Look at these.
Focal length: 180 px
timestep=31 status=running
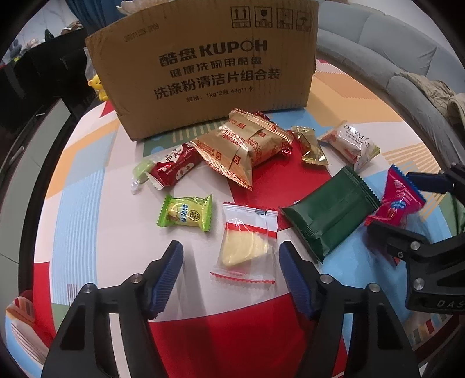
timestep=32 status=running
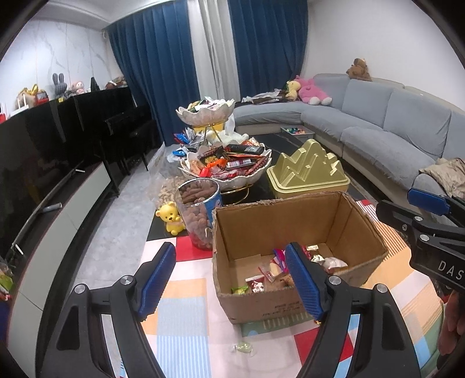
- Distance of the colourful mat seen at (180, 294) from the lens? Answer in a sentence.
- Its depth is about 31.6 cm.
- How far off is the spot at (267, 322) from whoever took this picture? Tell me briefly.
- 25.1 cm from the camera.
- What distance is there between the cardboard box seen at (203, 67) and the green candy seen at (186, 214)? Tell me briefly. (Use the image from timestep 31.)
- roughly 13.8 cm
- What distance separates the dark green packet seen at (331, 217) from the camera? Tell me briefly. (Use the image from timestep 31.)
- Close to 12.2 cm.
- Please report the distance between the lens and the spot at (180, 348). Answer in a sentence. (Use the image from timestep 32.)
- The depth is 22.2 cm.
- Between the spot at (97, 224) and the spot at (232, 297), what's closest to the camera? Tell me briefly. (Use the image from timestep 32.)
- Closer: the spot at (232, 297)
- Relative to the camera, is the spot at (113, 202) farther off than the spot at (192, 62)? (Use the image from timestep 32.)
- No.
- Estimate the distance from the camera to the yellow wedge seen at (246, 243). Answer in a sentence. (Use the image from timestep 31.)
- I'd say 11.9 cm.
